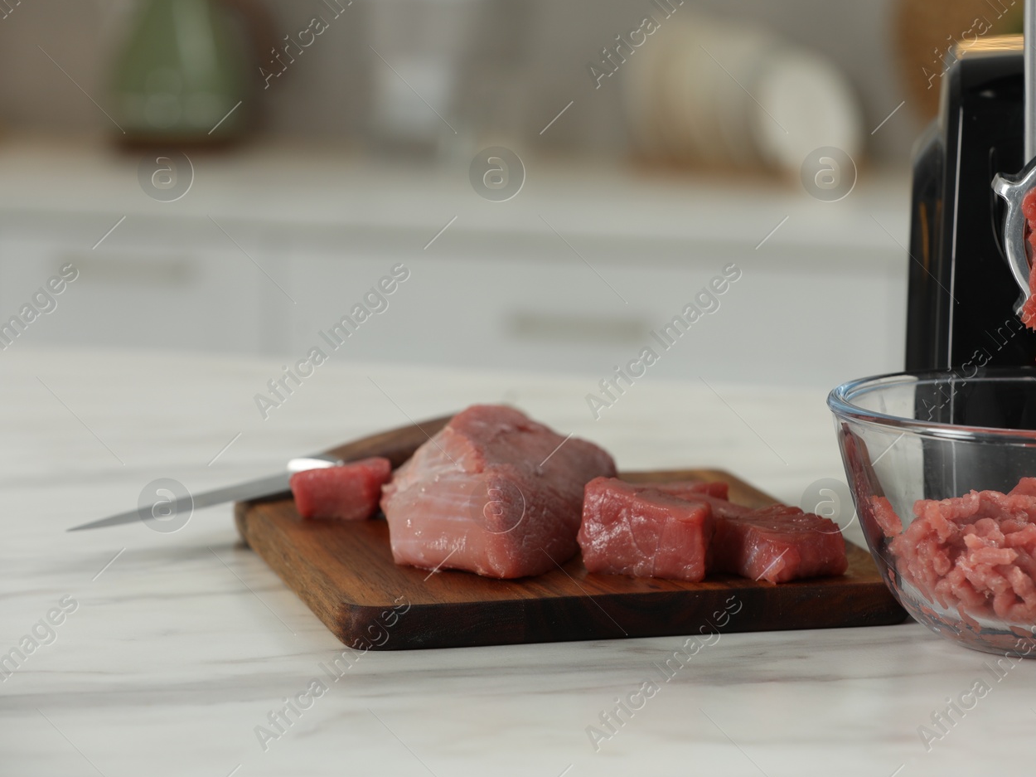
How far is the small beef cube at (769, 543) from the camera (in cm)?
182.8
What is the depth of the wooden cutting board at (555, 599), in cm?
179.9
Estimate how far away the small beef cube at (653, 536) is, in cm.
182.9
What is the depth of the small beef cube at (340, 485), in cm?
192.9
